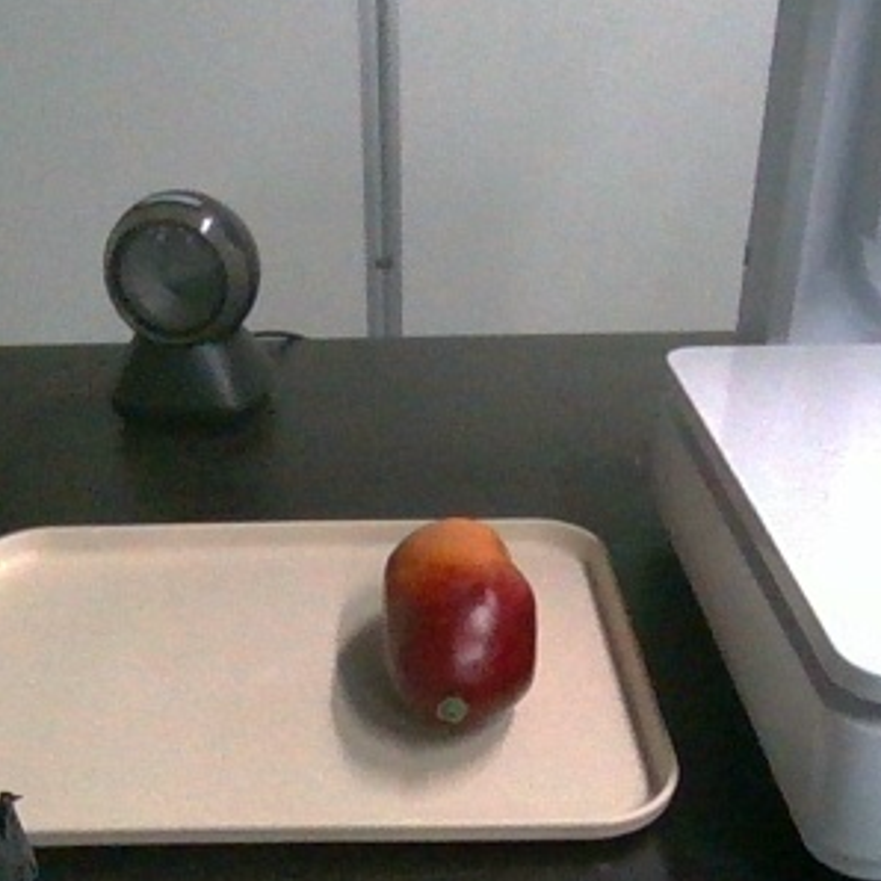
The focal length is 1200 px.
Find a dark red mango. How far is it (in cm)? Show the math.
Position in the image: (459, 628)
Opposite edges: (385, 623), (536, 623)
Apparent size = 536 - 385 = 151 px
True size ≈ 5.6 cm
Depth = focal length * true size / apparent size = 1200 * 5.6 / 151 = 44.5 cm
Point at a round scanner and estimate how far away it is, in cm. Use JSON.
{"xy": [181, 300], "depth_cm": 71.2}
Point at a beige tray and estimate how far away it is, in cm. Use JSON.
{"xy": [140, 711], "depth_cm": 47.4}
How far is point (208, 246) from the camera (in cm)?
69.3
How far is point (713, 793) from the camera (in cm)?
42.4
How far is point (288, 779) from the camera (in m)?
0.435
